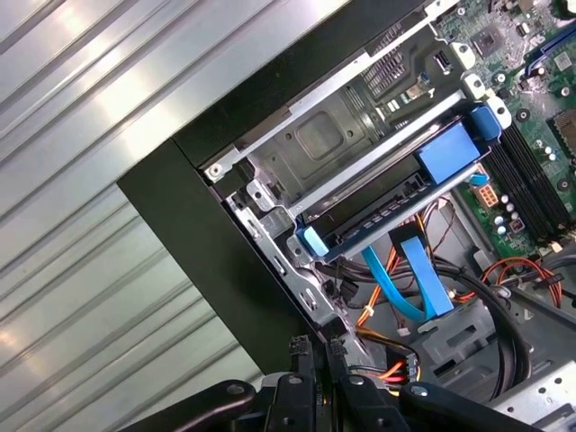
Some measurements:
Depth reading at the disk at column 377, row 217?
A) 20cm
B) 32cm
A
Which is closer to where the photo was taken from, the point at column 193, row 310 or the point at column 328, row 316?
A) the point at column 328, row 316
B) the point at column 193, row 310
A
How far away from the viewer does the point at column 330, row 311 sit?
A) 52cm
B) 31cm
C) 19cm
C
